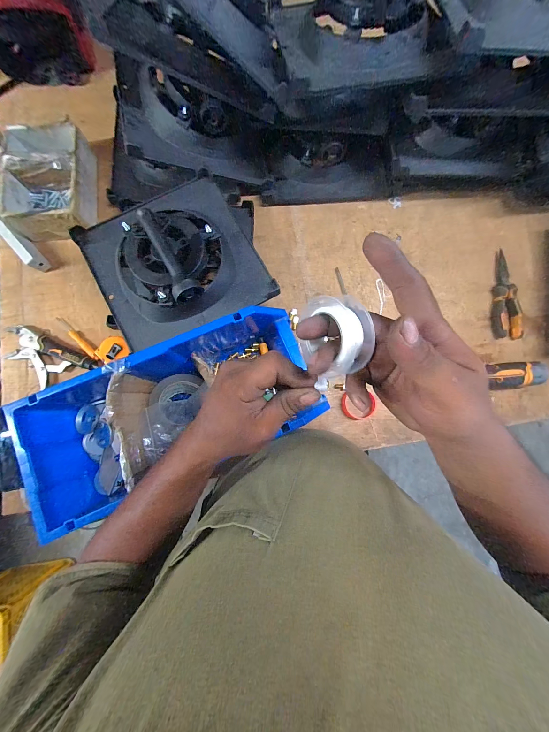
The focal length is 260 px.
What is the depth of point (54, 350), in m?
0.539
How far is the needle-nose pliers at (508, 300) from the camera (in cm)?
58.6
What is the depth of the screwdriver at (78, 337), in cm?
56.2
